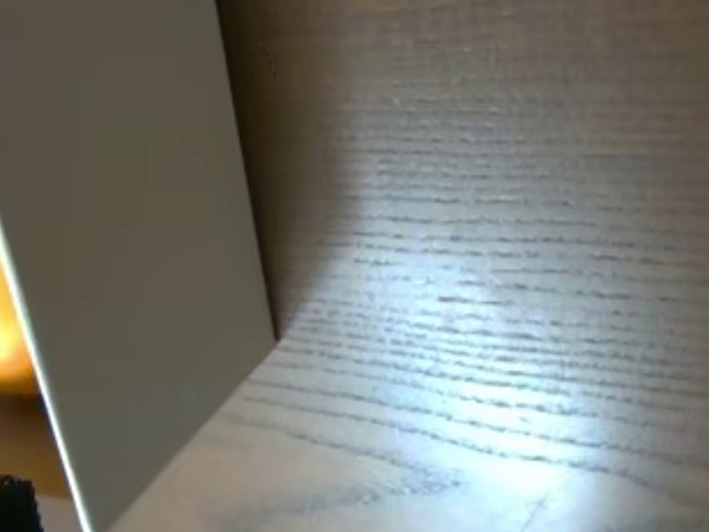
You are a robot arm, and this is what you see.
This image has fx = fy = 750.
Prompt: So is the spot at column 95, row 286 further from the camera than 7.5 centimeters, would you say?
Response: yes

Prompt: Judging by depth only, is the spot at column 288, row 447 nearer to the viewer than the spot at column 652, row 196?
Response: no

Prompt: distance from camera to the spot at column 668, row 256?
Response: around 20.8 centimeters

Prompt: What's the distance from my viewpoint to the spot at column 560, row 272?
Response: around 22.1 centimeters

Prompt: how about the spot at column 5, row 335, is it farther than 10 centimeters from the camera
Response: yes

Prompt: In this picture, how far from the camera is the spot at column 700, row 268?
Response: around 20.6 centimeters

